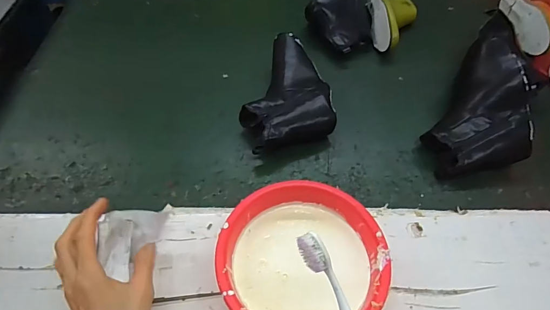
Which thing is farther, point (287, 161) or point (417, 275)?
point (287, 161)

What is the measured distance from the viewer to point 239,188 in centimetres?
59.1

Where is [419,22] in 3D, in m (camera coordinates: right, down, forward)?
(0.361, -0.328, 0.914)

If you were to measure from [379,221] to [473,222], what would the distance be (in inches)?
5.26

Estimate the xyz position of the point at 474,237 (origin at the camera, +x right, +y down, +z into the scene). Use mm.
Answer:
(278, 116, 499)

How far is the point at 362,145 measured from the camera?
2.111 feet

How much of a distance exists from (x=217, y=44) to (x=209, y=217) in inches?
18.31

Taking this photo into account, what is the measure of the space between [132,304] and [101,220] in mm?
97

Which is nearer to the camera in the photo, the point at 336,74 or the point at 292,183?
the point at 292,183

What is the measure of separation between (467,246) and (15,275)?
23.43 inches

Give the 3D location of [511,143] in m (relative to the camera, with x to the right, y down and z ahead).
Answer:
(0.386, -0.019, 0.589)

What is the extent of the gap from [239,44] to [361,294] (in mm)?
615

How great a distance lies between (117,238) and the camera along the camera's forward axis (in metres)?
0.402

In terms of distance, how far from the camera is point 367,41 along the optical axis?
32.20 inches

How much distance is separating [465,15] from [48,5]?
105.1 cm

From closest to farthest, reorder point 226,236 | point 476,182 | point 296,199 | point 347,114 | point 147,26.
point 226,236 → point 296,199 → point 476,182 → point 347,114 → point 147,26

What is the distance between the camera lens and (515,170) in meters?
0.605

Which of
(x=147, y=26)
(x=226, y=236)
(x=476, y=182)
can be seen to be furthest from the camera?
(x=147, y=26)

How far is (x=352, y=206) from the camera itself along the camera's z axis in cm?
44.0

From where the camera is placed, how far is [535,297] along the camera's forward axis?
45.4 centimetres

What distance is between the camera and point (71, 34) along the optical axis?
0.861 m

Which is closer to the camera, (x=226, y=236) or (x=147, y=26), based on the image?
(x=226, y=236)

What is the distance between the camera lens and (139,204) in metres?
0.563
